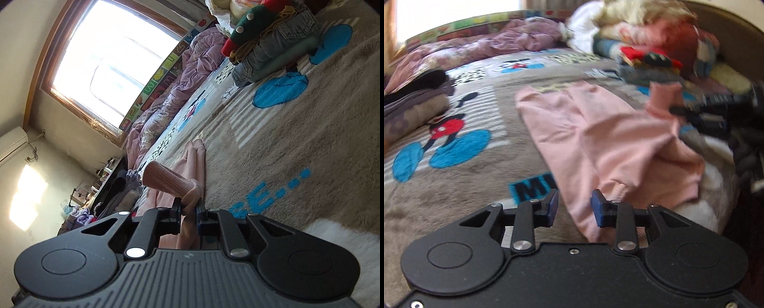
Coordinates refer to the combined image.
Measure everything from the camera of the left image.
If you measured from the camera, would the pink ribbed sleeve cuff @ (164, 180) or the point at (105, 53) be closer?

the pink ribbed sleeve cuff @ (164, 180)

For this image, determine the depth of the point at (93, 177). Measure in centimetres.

about 241.4 cm

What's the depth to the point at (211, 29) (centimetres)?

about 119.8 cm

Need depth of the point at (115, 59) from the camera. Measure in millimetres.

about 1663 mm

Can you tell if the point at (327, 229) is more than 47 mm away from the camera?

yes

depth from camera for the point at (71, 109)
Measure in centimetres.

about 190.8 cm

